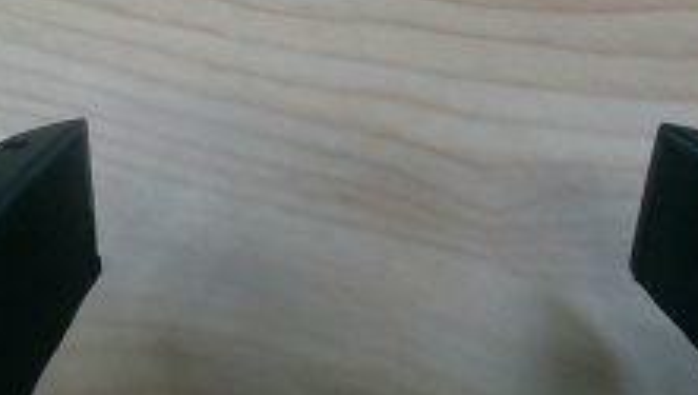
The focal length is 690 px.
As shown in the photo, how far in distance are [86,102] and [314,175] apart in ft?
0.160

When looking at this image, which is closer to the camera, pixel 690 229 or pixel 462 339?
pixel 690 229

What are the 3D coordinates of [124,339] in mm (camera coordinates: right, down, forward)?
(-38, 24, 115)

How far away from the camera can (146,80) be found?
0.136 metres

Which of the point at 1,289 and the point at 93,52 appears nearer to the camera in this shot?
the point at 1,289

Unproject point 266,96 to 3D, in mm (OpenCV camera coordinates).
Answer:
(-17, -20, 136)

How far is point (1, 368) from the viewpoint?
0.233ft

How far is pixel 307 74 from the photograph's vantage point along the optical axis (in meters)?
0.138

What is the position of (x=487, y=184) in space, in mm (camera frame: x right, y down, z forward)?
(25, -3, 129)

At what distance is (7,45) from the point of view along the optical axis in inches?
5.47

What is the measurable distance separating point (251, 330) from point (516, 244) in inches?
1.90

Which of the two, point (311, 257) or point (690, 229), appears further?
point (311, 257)

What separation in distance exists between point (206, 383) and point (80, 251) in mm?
35

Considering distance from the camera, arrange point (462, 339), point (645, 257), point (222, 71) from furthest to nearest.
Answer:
point (222, 71), point (462, 339), point (645, 257)

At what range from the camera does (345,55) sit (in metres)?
0.140

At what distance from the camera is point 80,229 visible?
8.8 centimetres

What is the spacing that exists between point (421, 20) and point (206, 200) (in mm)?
59

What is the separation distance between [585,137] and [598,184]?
0.033 feet

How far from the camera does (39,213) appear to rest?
7.7 cm

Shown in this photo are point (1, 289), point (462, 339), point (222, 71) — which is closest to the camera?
point (1, 289)

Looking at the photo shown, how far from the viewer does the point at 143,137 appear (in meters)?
0.131

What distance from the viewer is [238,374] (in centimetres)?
11.3
